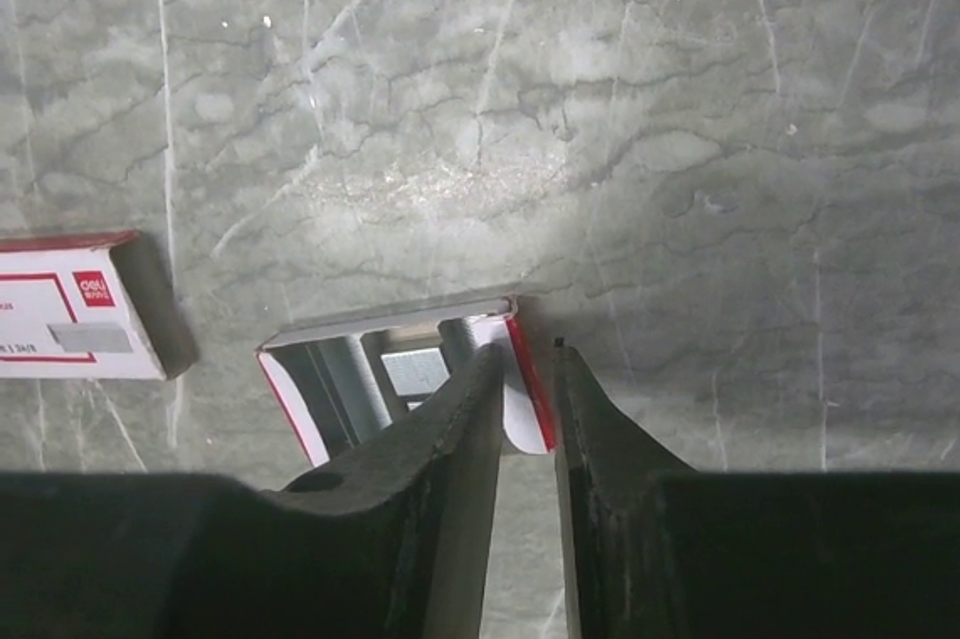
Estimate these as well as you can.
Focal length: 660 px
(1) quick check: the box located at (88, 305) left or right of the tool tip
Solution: The lateral correction needed for the box located at (88, 305) is to the left.
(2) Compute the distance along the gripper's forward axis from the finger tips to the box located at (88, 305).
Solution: The remaining forward travel before the fingers are even with the box located at (88, 305) is 0.8 inches.
